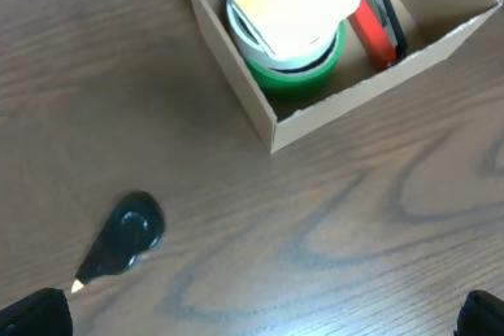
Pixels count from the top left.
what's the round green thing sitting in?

it's sitting in an open cardboard box.

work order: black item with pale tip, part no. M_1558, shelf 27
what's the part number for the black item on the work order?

it's M_1558

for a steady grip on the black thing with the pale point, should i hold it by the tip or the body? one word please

body

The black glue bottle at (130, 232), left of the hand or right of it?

left

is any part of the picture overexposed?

yes, the white area near the top is washed out.

